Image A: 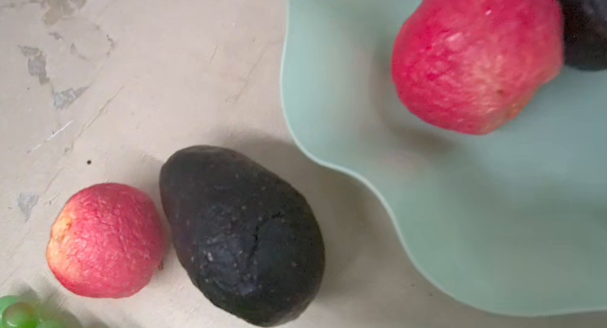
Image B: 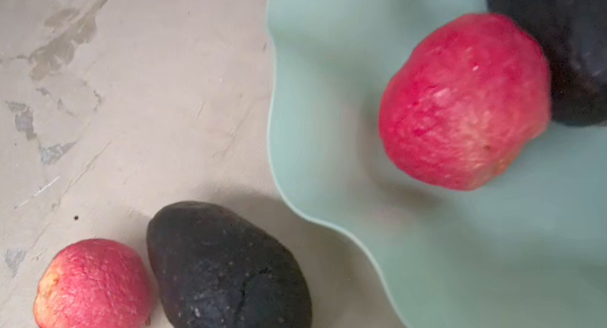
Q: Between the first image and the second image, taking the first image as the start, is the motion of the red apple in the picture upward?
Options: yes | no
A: no
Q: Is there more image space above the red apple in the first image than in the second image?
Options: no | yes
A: no
